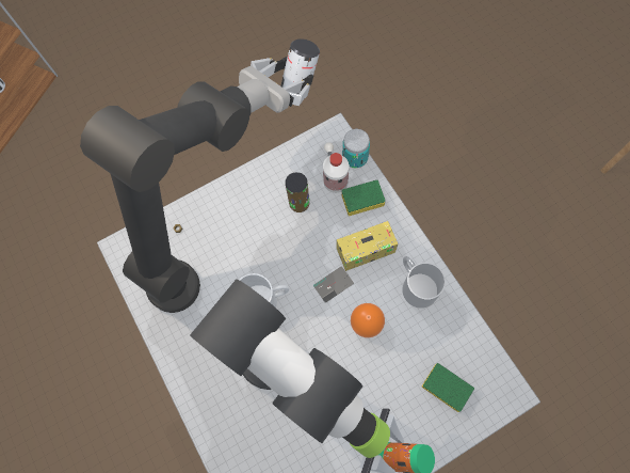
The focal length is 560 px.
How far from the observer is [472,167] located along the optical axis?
2.431 metres

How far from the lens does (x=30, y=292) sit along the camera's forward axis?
2.311 m

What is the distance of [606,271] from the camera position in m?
2.261

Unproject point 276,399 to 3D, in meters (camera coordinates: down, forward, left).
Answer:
(0.259, 0.886, 0.061)

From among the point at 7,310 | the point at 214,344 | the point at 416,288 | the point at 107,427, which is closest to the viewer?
the point at 214,344

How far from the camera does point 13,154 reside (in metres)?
2.522

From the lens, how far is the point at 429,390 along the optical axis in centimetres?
125.0

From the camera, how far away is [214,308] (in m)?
0.854

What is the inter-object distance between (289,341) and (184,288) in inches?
20.93

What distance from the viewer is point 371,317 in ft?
4.131

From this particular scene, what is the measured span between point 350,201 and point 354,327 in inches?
12.58

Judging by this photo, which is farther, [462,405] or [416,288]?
[416,288]

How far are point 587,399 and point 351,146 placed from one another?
1.458 metres

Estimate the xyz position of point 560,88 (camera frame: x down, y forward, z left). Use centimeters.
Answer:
(-67.8, 254.5, -112.2)

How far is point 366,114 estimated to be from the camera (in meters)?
2.531

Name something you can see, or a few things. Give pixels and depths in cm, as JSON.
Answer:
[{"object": "bottle", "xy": [336, 173], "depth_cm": 134.7}, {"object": "box", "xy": [367, 246], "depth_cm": 131.6}, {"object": "can", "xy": [300, 62], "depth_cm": 121.5}]

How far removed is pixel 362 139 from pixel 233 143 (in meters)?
0.390

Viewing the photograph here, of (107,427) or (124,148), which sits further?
(107,427)
